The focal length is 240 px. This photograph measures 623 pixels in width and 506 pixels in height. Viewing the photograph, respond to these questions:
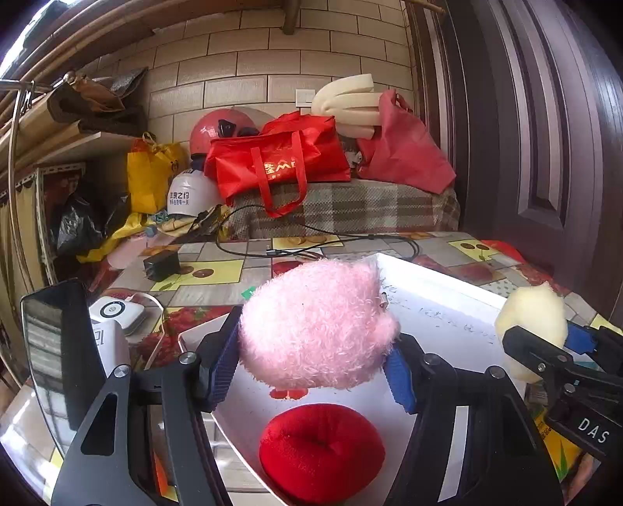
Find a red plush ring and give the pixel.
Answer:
(321, 452)

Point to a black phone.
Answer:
(55,350)

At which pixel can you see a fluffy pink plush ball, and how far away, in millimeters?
[315, 323], 89 millimeters

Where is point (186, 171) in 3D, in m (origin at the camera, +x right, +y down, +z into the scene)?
(-0.412, -0.284, 0.706)

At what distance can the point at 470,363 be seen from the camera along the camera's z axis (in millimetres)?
188

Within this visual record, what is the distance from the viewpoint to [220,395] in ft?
0.232

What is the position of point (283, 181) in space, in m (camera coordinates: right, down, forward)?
(-0.065, -0.197, 0.614)

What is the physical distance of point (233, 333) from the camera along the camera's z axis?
0.307 feet

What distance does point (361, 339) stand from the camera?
0.280 ft

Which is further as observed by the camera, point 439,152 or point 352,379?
point 439,152

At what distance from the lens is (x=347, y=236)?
57.9 cm

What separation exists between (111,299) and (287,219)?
50.1 centimetres

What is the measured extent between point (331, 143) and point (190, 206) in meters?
0.477

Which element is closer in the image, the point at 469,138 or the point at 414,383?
the point at 414,383

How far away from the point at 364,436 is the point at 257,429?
85 millimetres

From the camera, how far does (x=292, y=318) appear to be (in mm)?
92

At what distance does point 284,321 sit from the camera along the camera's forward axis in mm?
92

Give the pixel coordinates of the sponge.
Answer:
[534, 311]

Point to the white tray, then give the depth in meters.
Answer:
(440, 288), 0.295 meters

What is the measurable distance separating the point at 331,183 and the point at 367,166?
176 mm

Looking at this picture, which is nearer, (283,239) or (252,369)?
(252,369)

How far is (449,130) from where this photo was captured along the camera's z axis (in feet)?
2.266
